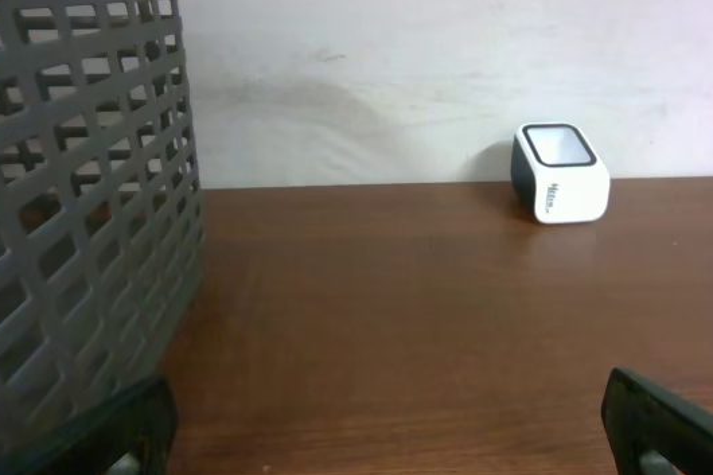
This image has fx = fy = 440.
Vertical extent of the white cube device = 0.084 m
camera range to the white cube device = 0.495 m
